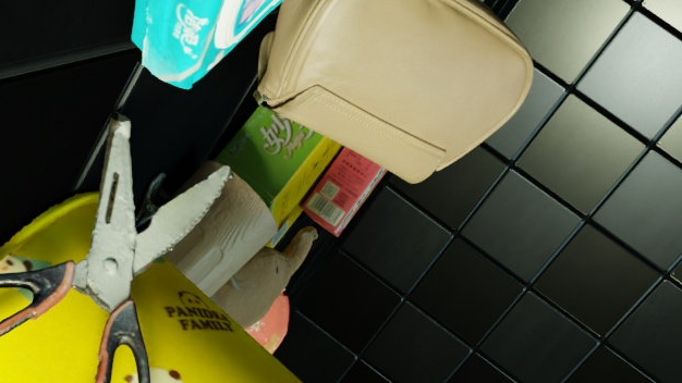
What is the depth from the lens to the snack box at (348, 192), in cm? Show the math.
Edges: (366, 158), (317, 224)
Actual size across the view ≈ 8.5 cm
Size in the image = √((366 - 317)² + (224 - 158)²) = 82 px
Focal length ≈ 1000 px
Distance = focal length × actual size / size in the image = 1000 × 8.5 / 82 = 103.7 cm
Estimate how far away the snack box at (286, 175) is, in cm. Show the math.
Edges: (335, 142), (270, 245)
Actual size across the view ≈ 11.8 cm
Size in the image = √((335 - 270)² + (245 - 142)²) = 122 px
Distance = focal length × actual size / size in the image = 1000 × 11.8 / 122 = 96.7 cm
